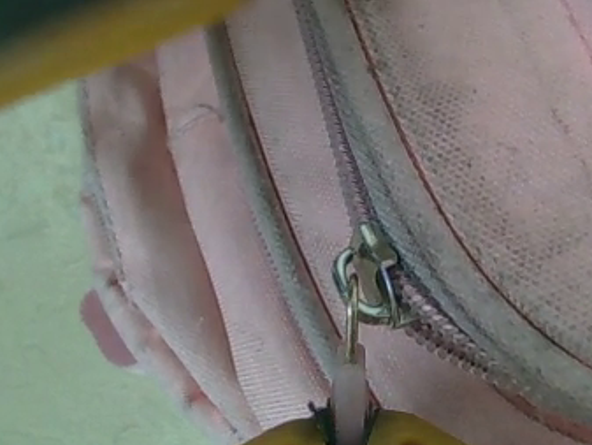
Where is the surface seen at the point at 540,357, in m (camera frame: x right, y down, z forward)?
(0.034, 0.019, 0.094)

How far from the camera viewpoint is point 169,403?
0.24 meters

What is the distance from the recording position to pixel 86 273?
263 mm

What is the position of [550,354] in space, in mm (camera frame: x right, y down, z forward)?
(36, 19, 94)

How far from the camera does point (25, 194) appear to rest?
28.2 centimetres

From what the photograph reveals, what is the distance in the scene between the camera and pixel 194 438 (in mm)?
234

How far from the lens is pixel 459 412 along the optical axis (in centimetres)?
10.6

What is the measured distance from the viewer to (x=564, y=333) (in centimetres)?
9.4

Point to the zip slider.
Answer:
(369, 278)

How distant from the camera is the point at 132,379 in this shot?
9.76 inches

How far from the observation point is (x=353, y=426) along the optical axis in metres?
0.08
